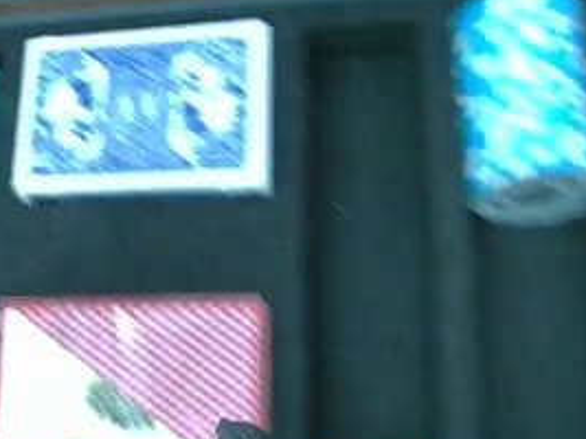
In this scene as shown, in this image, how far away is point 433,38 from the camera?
1.194ft

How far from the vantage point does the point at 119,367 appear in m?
0.305

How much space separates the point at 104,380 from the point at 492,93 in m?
0.159

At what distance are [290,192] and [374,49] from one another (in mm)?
72

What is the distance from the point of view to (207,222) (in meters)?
0.333

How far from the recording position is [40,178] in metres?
0.335

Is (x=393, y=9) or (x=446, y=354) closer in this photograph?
(x=446, y=354)

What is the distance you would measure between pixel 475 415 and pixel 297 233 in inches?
3.17

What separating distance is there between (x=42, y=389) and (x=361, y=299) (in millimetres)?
115

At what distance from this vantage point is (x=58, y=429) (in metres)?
0.297

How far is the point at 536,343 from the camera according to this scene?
0.339 metres

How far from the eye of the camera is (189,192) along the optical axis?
1.103 ft

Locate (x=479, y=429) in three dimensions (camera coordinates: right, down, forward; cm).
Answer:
(5.5, 6.5, 30.9)

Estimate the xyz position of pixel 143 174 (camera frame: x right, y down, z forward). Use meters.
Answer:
(-0.053, -0.016, 0.335)

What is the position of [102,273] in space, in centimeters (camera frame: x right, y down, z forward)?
(-6.6, 1.8, 32.6)

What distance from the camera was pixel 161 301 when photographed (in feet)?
1.031

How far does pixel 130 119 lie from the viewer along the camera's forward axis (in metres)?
0.344

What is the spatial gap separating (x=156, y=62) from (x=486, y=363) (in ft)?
0.507

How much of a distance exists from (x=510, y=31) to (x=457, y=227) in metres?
0.068
